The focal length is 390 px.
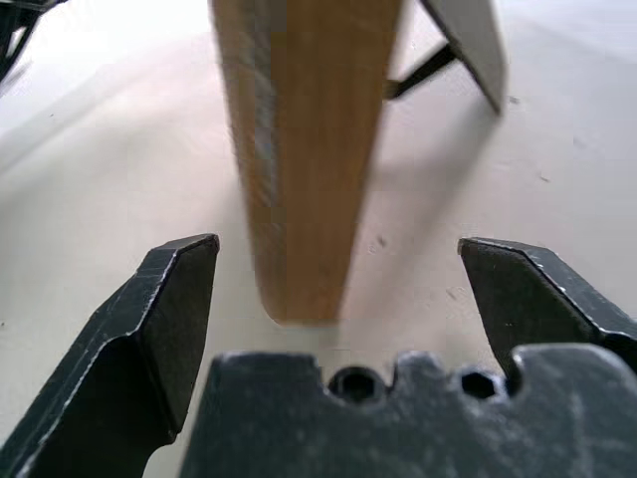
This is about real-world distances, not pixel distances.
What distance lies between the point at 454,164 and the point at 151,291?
0.443 feet

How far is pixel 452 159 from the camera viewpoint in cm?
16.4

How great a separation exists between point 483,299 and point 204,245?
6.8 cm

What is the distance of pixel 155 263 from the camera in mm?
75

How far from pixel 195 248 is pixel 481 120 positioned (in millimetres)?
144

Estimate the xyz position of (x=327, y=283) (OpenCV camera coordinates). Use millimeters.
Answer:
(4, 13, 112)

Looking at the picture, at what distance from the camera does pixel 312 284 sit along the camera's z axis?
111mm

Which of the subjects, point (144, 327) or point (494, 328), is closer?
point (144, 327)

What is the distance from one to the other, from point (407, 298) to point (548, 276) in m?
0.060

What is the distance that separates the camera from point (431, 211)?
15.0 centimetres

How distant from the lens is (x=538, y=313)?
2.80 inches

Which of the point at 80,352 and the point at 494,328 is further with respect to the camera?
the point at 494,328

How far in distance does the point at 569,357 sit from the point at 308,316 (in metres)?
0.076

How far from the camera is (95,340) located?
0.058 meters

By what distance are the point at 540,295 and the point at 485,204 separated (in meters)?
0.082

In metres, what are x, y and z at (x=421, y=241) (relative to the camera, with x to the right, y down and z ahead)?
(0.039, 0.001, 0.141)

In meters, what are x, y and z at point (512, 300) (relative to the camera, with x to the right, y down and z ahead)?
(0.041, 0.013, 0.081)

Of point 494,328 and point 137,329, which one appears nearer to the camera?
point 137,329

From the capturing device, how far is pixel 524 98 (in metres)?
0.175

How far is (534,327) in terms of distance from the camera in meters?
0.073

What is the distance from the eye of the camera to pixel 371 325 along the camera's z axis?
0.410 ft
